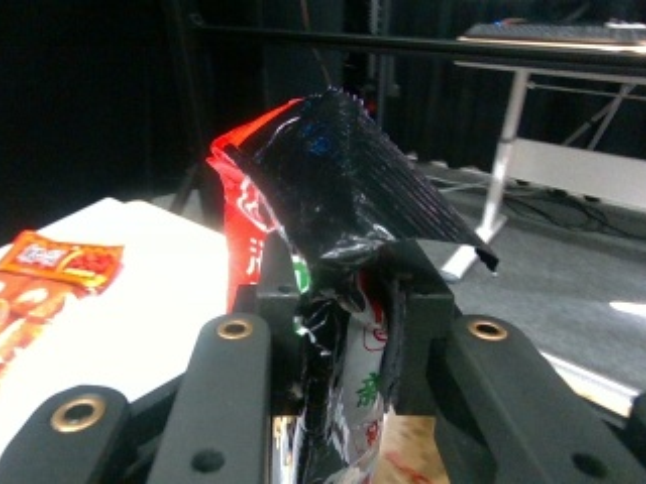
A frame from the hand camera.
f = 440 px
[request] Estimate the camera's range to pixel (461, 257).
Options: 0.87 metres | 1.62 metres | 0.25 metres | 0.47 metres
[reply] 1.62 metres
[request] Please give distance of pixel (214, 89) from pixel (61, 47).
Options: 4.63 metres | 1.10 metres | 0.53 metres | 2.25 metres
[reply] 0.53 metres
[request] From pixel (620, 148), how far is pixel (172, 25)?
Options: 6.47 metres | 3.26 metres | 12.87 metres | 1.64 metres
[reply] 1.64 metres
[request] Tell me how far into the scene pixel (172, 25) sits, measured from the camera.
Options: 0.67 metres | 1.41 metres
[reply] 1.41 metres
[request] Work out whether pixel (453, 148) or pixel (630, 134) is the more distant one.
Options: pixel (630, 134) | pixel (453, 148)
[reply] pixel (453, 148)
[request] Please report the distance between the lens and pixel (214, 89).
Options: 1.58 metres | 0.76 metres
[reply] 1.58 metres
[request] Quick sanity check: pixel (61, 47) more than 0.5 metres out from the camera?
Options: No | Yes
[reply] Yes
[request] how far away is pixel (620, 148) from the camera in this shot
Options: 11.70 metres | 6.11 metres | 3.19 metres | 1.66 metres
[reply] 1.66 metres
